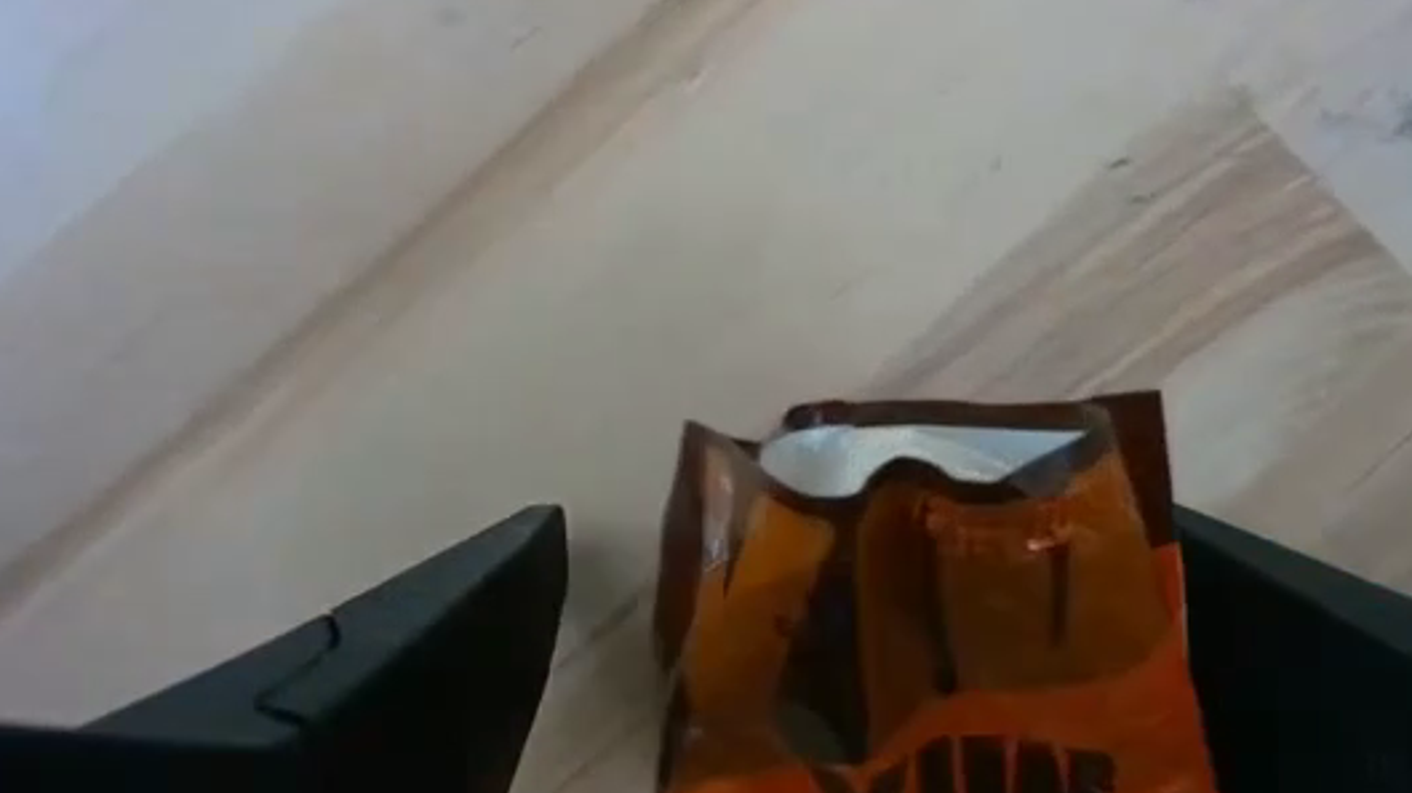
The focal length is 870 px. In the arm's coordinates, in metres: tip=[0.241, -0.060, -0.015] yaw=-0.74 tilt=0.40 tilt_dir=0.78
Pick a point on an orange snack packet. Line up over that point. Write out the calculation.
Orange snack packet: pixel (940, 647)
Spot straight below the gripper: (853, 538)
Error right in the image: about 0.005 m
Error up in the image: about -0.007 m
Image right, in the arm's axes = (cos(yaw), sin(yaw)) = (cos(-0.74), sin(-0.74)) = (0.738, -0.674)
Image up, in the arm's axes = (-sin(yaw), cos(yaw)) = (0.674, 0.738)
Move = error right * image right + error up * image up = 0.005 * (0.738, -0.674) + (-0.007) * (0.674, 0.738) = (-0.001, -0.009) m
Target = tip + move = (0.241, -0.060) + (-0.001, -0.009) = (0.240, -0.069) m
Length of the move = sqrt((-0.001)^2 + (-0.009)^2) = 0.009 m
Lined up before the move (within 0.02 m)? 0.009 < 0.02, so yes
